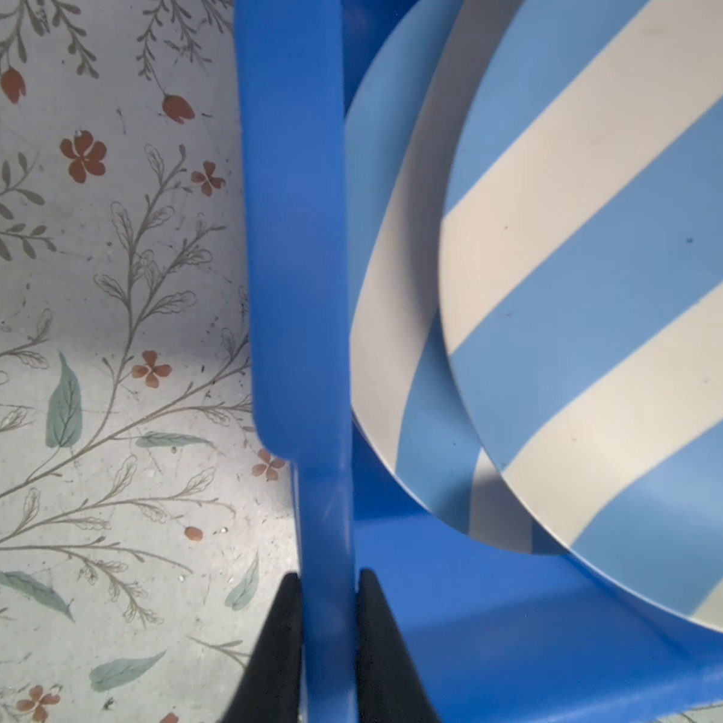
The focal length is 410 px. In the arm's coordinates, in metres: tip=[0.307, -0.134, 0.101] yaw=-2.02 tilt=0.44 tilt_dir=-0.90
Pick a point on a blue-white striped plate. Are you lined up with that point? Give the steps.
Blue-white striped plate: at (673, 249)
Spot straight below the gripper: (323, 597)
Gap right in the picture ≈ 0.090 m
Gap up in the picture ≈ 0.076 m
Picture right, in the arm's axes = (cos(yaw), sin(yaw)) = (cos(-2.02), sin(-2.02)) = (-0.434, -0.901)
Picture up, in the arm's axes = (-sin(yaw), cos(yaw)) = (0.901, -0.434)
Move = gap right · picture right + gap up · picture up = 0.090 · (-0.434, -0.901) + 0.076 · (0.901, -0.434) = (0.029, -0.114) m
New position = tip + move = (0.307, -0.134) + (0.029, -0.114) = (0.336, -0.248) m
Distance to move = √(0.029² + (-0.114)²) = 0.118 m
Lined up (within 0.02 m)? 0.118 ≥ 0.02, so no
